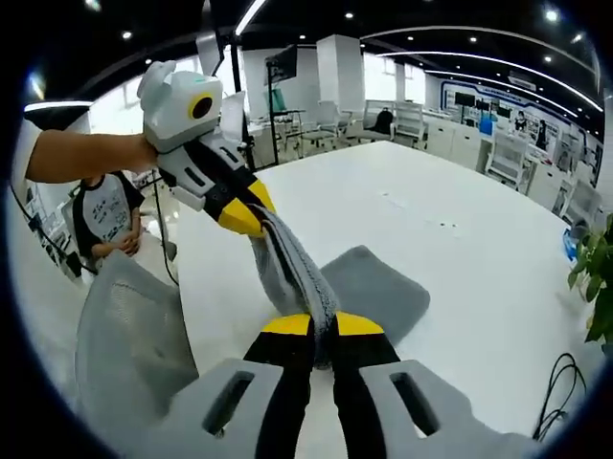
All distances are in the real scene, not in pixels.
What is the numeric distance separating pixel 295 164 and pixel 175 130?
2.476 feet

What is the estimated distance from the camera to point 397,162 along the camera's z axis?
829 millimetres

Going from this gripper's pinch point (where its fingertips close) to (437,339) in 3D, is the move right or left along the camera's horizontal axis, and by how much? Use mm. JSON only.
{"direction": "right", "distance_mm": 169}

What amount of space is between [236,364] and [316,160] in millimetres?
909

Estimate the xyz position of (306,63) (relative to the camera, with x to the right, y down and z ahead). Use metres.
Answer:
(-0.234, -3.945, 3.813)

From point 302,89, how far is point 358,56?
1.617 m

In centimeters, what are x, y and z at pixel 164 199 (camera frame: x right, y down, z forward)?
(-256.8, -41.5, 269.0)

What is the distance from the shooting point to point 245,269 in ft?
1.261

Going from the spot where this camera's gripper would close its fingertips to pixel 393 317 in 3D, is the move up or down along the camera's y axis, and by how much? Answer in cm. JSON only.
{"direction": "down", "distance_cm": 8.9}

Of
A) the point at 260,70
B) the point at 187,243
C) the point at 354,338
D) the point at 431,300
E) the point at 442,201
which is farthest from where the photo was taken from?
the point at 260,70

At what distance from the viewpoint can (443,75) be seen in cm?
448.7

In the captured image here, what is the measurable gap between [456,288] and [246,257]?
0.425m

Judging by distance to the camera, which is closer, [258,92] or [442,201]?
[442,201]

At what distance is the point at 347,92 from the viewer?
12.595 ft

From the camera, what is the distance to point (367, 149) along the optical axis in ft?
3.303

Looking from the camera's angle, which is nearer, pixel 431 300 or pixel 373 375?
pixel 373 375

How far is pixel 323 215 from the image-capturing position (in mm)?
518

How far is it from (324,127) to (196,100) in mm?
3634

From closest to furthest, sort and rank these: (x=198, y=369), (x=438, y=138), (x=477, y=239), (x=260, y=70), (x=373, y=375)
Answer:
(x=373, y=375), (x=198, y=369), (x=477, y=239), (x=438, y=138), (x=260, y=70)

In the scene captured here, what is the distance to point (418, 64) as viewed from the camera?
15.035 feet

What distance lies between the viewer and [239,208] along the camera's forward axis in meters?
0.174

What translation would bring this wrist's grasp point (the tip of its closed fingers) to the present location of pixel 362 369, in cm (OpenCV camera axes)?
(0.4, -0.6, -7.4)

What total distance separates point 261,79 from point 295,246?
507.0 centimetres

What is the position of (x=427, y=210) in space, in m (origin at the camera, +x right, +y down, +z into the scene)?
(0.309, -0.037, 0.503)

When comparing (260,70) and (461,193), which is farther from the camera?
(260,70)

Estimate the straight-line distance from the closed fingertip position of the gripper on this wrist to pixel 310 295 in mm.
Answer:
23

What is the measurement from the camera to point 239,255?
41.6cm
